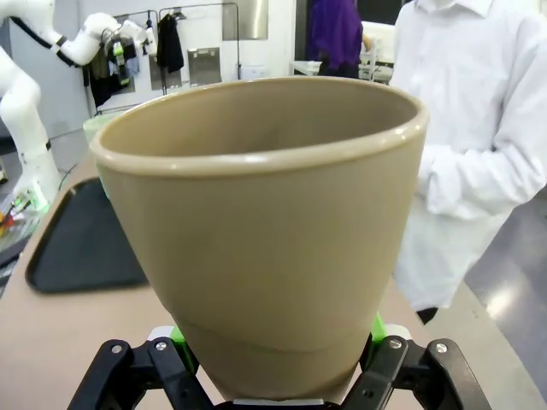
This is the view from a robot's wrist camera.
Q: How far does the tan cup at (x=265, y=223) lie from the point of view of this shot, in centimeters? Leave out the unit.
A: 5.3
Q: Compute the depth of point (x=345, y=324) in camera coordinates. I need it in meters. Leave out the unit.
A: 0.077
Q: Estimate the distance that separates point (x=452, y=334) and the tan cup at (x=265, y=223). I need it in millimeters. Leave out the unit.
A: 1634
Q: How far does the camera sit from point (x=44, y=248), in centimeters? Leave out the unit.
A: 42.9
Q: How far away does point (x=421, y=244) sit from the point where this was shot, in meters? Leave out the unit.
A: 0.560
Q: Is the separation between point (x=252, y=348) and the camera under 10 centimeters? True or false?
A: True.
